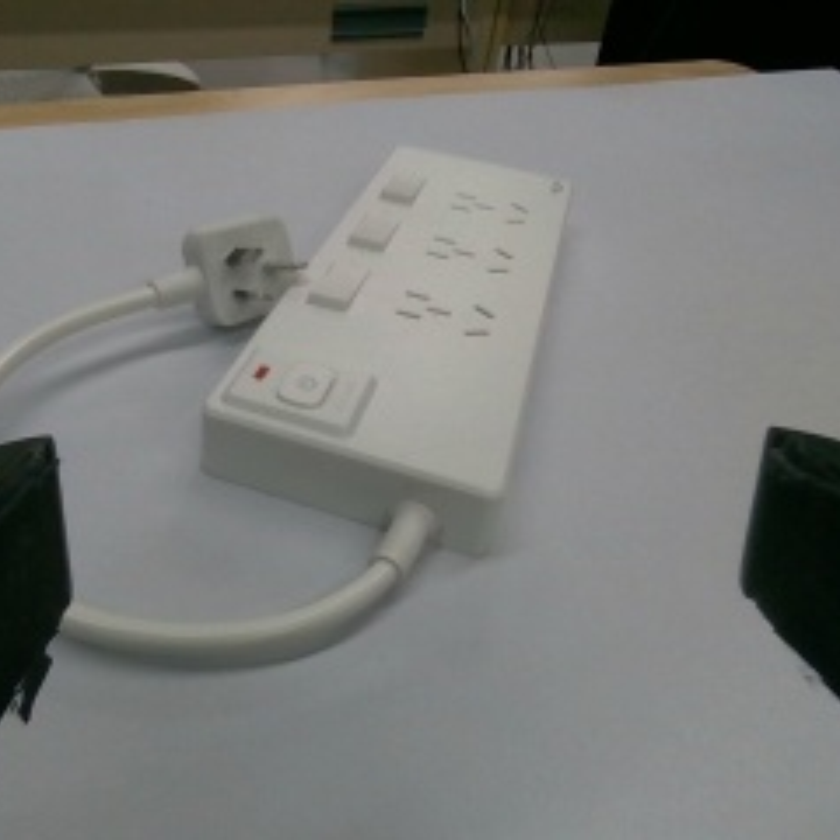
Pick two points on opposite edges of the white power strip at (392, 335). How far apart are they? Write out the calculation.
Physical size ≈ 8.3 cm
Opposite edges: (278, 307), (529, 370)
Size in the image = √((529 − 278)² + (370 − 307)²) = 259 px
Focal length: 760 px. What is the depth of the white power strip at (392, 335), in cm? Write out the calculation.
Distance = focal length × physical size ÷ size in the image = 760 × 8.3 ÷ 259 = 24.4 cm
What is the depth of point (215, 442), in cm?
21.8
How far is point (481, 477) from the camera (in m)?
0.201
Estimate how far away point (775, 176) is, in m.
0.438
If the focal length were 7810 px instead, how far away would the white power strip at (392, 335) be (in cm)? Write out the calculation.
Distance = focal length × physical size ÷ size in the image = 7810 × 8.3 ÷ 259 = 250.3 cm
